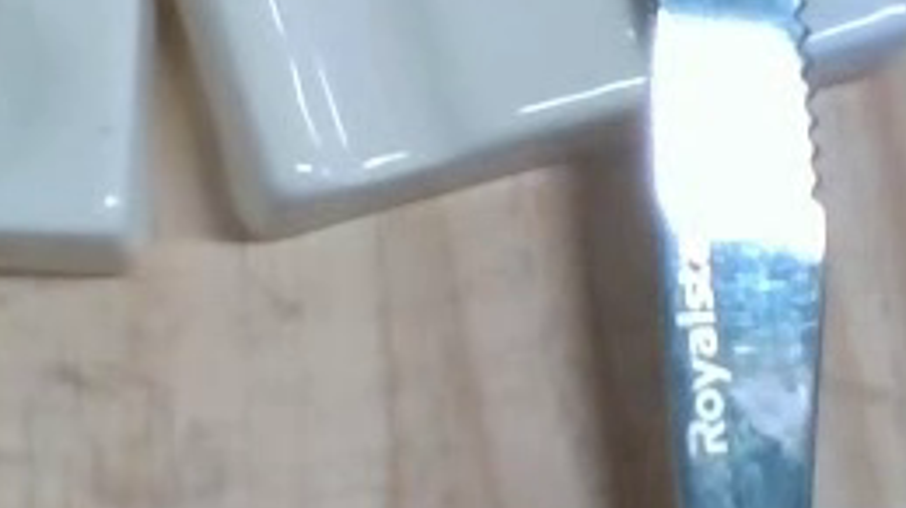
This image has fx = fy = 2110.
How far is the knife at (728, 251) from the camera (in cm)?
22.1
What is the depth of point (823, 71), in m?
0.23
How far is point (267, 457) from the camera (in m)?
0.22
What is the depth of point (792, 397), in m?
0.23
